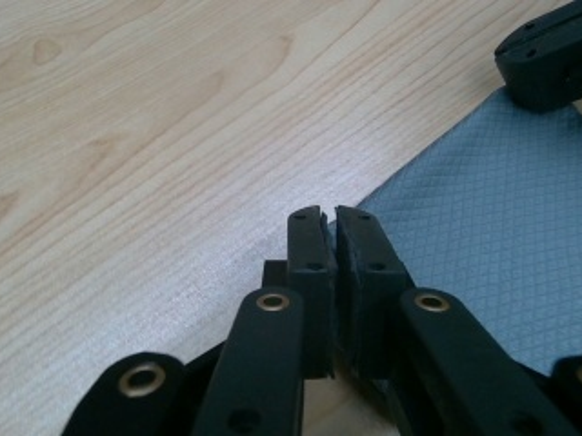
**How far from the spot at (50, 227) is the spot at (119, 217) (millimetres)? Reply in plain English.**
Just about 21 mm.

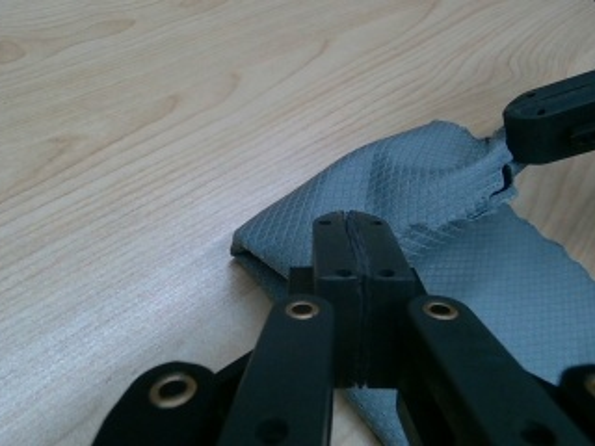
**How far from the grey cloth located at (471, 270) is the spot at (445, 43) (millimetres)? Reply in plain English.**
Just about 172 mm.

